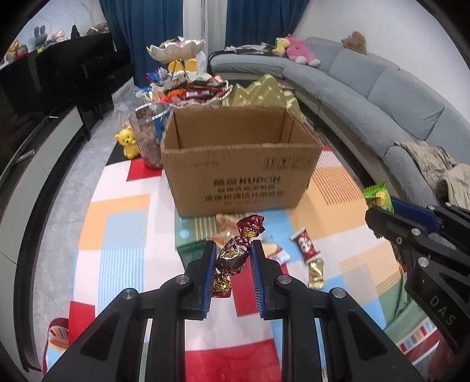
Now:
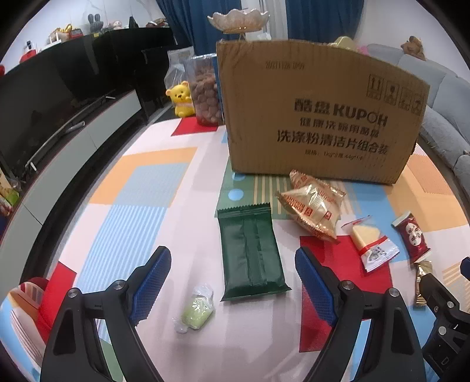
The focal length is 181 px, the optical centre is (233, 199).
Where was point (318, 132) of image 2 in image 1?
[231, 193]
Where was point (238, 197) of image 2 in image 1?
[186, 235]
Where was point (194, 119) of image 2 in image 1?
[141, 161]
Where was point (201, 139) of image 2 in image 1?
[151, 184]
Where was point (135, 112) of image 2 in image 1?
[77, 130]
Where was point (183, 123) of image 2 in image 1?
[133, 167]
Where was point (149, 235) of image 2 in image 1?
[138, 269]
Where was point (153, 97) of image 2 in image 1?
[91, 107]
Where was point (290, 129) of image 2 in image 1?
[212, 194]
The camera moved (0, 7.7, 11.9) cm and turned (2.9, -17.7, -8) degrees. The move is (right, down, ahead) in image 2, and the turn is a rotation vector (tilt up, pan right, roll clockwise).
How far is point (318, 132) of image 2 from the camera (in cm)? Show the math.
Match in image 1: (231, 193)
Lens distortion: too large to triangulate
Depth ~ 15.5 cm
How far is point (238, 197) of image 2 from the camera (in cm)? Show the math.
Match in image 1: (186, 235)
Lens distortion: small
Without the rotation = (186, 235) rotated by (-2.9, 17.7, 8) degrees = (238, 240)
Disparity in y = 240 - 197 = 43 px
Pixels from centre = 240 - 199 = 41 px
Depth = (focal length * move down - pixels from centre * move ahead) / disparity = (181 * 7.7 - 41 * 11.9) / 43 = (1393.7 - 487.9) / 43 = 905.8 / 43 = 21.1 cm
